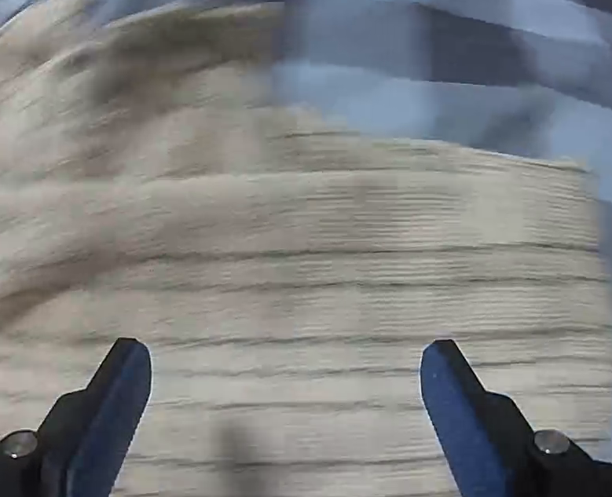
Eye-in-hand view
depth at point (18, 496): 2.3 in
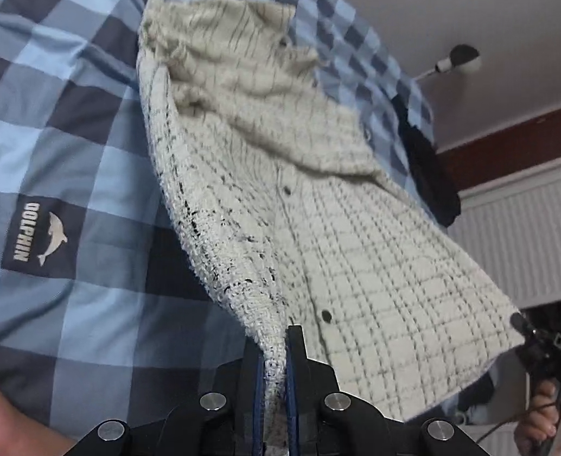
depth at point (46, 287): 9.5 in
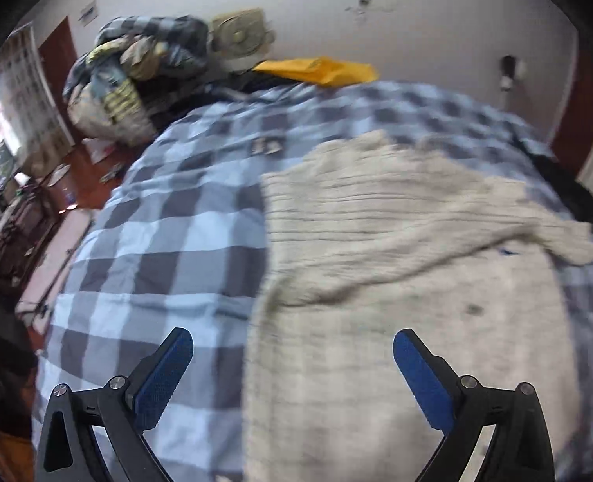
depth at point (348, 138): 19.3 in
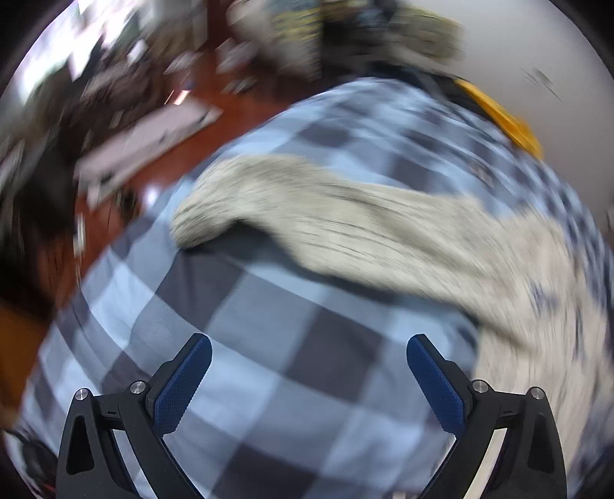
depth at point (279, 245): 9.4 in
